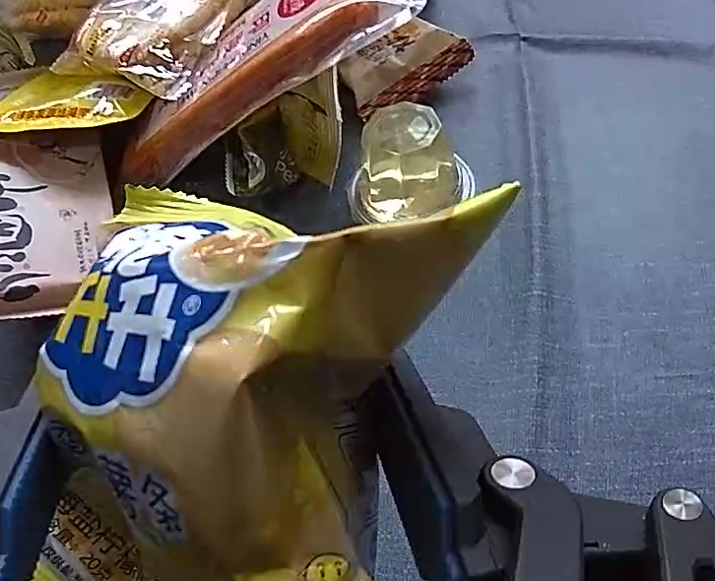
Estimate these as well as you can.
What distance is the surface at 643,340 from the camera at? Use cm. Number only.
18

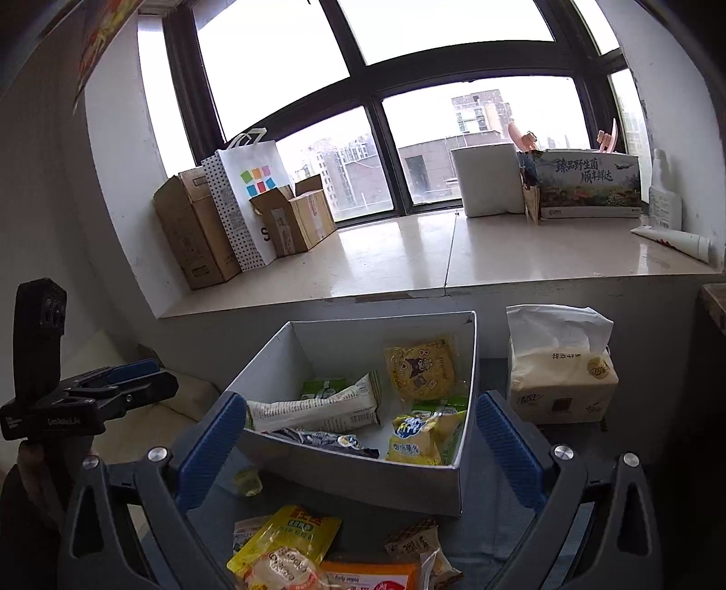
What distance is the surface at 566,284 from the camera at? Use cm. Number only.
30

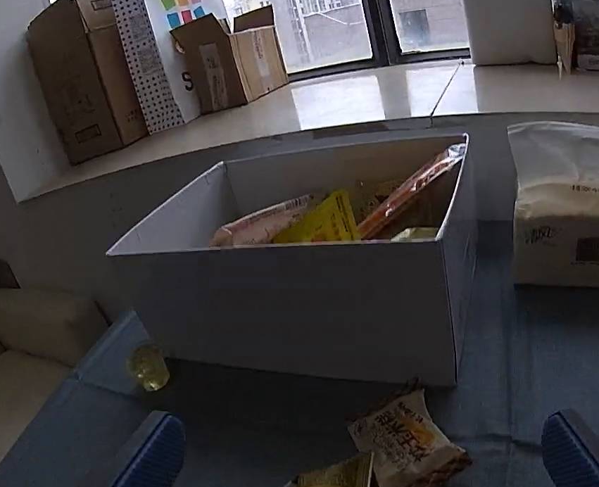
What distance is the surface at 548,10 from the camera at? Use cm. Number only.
59

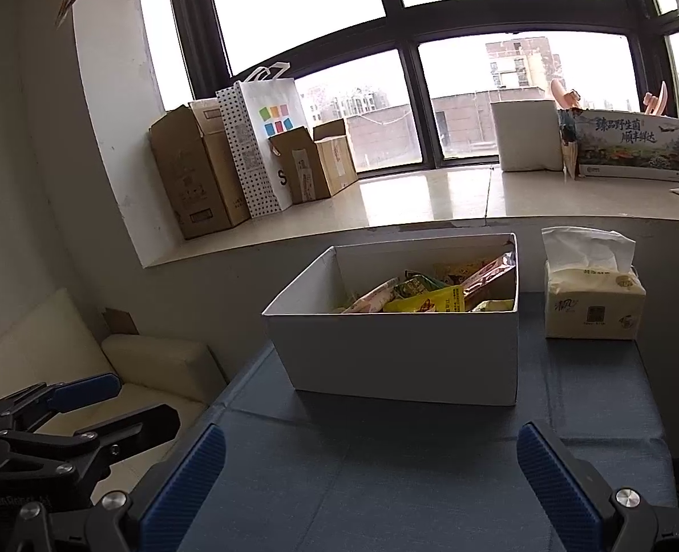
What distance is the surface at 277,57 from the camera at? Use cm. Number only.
105

